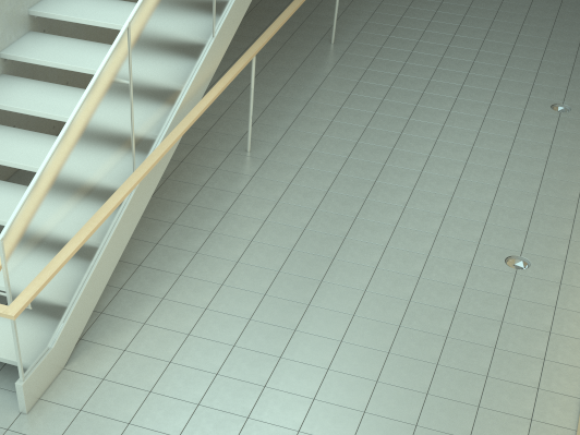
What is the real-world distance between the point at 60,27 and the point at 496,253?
408 cm

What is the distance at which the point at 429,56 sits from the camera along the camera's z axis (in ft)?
35.2

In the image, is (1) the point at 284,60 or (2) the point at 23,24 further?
(1) the point at 284,60

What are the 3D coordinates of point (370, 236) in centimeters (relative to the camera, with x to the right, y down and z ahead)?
(61, 16, 749)

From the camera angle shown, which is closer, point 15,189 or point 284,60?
point 15,189

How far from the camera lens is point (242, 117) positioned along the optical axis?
9181mm

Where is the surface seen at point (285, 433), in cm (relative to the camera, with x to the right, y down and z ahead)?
(-1, 124, 543)

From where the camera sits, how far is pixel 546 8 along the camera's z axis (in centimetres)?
1217

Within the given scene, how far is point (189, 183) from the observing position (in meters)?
8.02

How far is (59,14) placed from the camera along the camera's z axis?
7.83 m

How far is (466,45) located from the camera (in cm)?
1103

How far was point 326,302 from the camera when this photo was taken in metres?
6.66

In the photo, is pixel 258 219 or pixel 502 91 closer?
pixel 258 219

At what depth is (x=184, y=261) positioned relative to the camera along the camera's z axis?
7.01 metres

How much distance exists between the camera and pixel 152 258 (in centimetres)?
700

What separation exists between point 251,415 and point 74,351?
4.22 feet

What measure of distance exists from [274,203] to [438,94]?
2.76 metres

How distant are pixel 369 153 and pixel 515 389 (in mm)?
3258

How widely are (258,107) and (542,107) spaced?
2.70 meters

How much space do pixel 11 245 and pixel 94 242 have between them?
105 cm

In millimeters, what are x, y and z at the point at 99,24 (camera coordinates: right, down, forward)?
(-1474, -1421, 7757)

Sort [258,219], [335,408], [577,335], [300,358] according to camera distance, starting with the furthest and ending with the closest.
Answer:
1. [258,219]
2. [577,335]
3. [300,358]
4. [335,408]

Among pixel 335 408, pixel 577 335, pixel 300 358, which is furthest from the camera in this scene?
pixel 577 335
